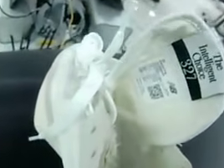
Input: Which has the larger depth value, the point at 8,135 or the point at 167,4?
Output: The point at 167,4.
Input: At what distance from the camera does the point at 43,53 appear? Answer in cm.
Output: 23.6 cm.
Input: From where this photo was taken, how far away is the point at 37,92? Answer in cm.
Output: 20.5 cm.
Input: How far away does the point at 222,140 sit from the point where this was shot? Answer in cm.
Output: 31.0 cm.
